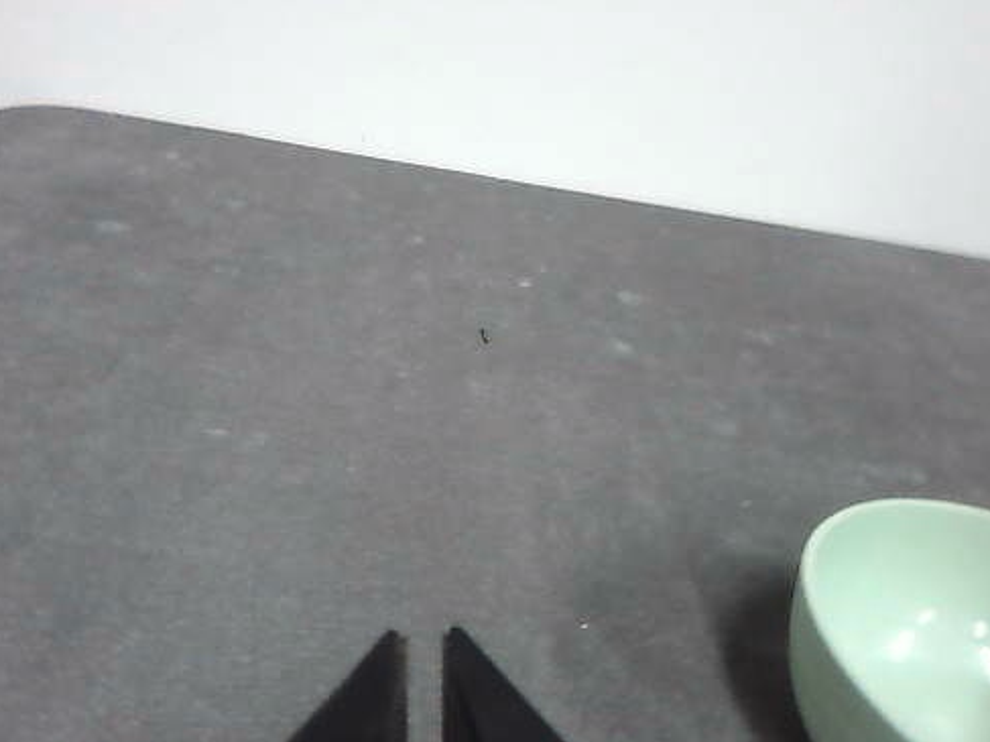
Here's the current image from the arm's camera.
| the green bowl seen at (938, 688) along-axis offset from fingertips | 14.6 cm |
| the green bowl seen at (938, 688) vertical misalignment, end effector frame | Down 10.9 cm |
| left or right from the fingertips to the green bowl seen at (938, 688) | Right |
